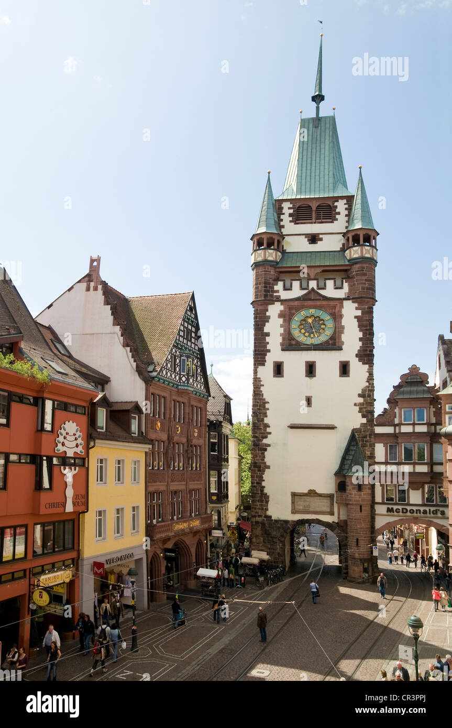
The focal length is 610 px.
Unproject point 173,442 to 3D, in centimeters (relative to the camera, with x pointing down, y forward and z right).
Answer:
(478, 3747, -319)

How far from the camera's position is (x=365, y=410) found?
42.3 meters

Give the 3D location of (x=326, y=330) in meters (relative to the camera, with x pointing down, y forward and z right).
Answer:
(-2.38, 43.94, 7.16)

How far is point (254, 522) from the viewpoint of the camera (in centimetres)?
4306

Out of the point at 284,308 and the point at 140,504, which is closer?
the point at 140,504

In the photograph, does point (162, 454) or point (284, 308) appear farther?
point (284, 308)

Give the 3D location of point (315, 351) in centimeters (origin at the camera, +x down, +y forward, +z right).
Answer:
(-91, 4369, 633)

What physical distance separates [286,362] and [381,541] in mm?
31726

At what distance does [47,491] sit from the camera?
2320cm

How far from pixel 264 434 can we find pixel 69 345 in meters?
15.3

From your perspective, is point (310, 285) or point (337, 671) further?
point (310, 285)

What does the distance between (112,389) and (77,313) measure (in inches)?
205

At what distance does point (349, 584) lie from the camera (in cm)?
3900

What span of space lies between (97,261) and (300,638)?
23448 mm

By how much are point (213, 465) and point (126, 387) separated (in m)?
21.4

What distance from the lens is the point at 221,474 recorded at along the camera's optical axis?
55.1 metres

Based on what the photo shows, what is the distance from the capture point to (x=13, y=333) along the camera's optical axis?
77.3 ft

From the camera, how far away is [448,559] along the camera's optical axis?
40.4 meters

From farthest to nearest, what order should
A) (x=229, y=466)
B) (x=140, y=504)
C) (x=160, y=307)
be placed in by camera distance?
(x=229, y=466) > (x=160, y=307) > (x=140, y=504)

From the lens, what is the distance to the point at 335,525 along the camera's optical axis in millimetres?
41406

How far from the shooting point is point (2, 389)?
2130 cm

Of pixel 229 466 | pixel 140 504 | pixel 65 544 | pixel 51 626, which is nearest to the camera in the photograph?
pixel 51 626

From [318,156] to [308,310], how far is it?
14152 mm
